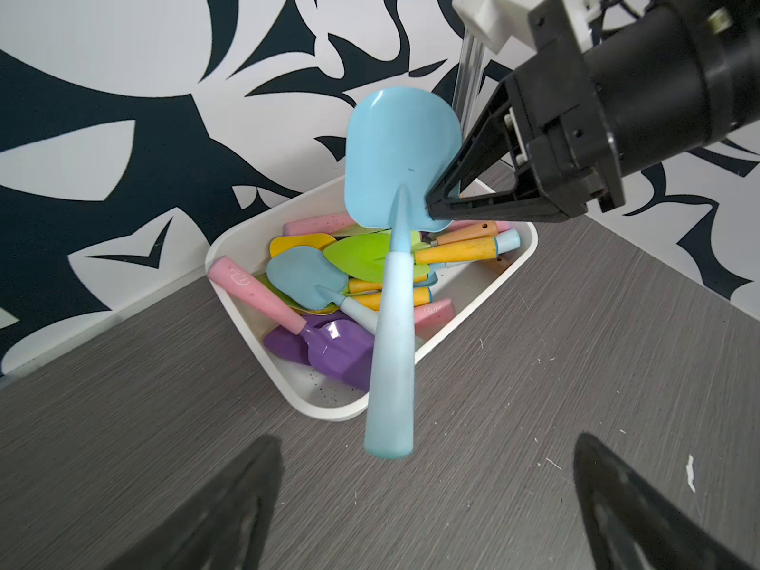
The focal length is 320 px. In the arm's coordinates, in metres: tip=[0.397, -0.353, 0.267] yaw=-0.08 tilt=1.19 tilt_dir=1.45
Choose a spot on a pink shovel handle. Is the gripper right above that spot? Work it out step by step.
Pink shovel handle: at (255, 295)
Going straight down, the gripper lands at: (390, 532)
Gap right in the image ≈ -0.148 m
Gap up in the image ≈ 0.171 m
Image right, in the arm's axes = (cos(yaw), sin(yaw)) = (cos(-0.08), sin(-0.08)) = (0.997, -0.080)
Image up, in the arm's axes = (-sin(yaw), cos(yaw)) = (0.080, 0.997)
Move = gap right · image right + gap up · image up = -0.148 · (0.997, -0.080) + 0.171 · (0.080, 0.997) = (-0.134, 0.182) m
New position = tip + move = (0.397, -0.353) + (-0.134, 0.182) = (0.263, -0.171) m
Distance to move = √((-0.134)² + 0.182²) = 0.226 m
Lined up (within 0.02 m)? 0.226 ≥ 0.02, so no
